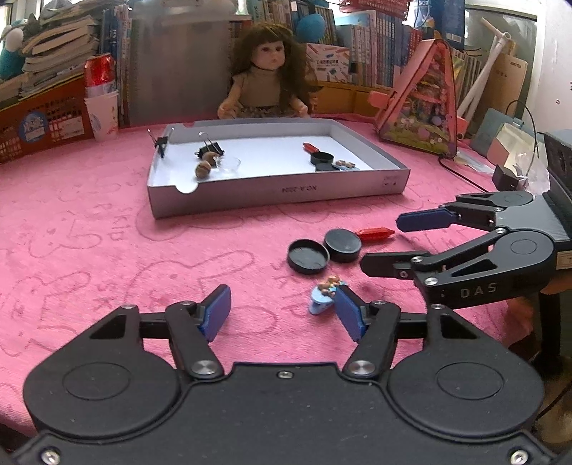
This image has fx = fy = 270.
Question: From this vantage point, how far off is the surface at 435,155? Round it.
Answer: about 48 cm

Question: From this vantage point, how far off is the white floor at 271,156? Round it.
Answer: about 37 cm

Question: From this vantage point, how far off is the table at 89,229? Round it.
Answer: about 22 cm

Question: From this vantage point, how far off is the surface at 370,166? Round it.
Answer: about 38 cm

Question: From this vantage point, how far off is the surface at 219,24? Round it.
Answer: about 45 cm

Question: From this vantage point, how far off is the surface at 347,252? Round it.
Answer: about 21 cm

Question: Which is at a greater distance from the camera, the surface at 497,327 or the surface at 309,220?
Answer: the surface at 309,220

